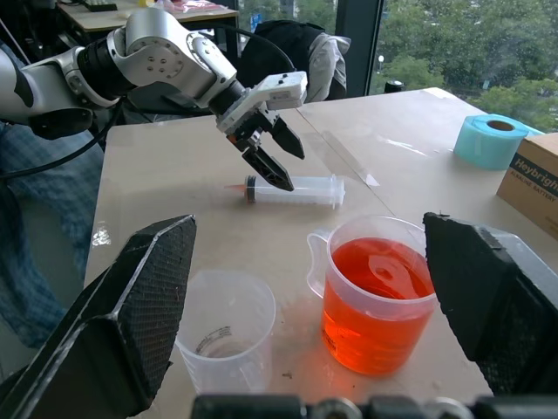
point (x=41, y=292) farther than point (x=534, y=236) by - 14.6 inches.
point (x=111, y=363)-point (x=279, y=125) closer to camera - Point (x=111, y=363).
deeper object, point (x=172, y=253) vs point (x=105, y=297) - Point (x=172, y=253).
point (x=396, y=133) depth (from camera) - 24.6 inches.
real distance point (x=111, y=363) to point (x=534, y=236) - 19.0 inches.
